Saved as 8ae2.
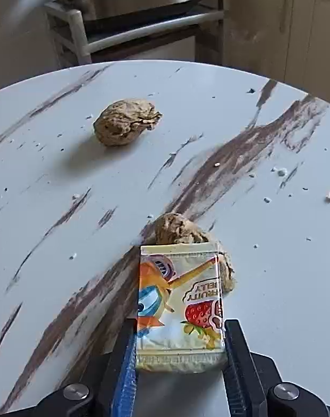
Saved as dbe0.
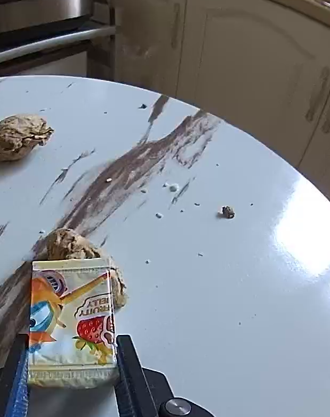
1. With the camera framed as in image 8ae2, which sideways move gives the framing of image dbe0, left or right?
Right
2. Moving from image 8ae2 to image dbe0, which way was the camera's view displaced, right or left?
Right
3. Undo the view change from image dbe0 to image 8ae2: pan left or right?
Right
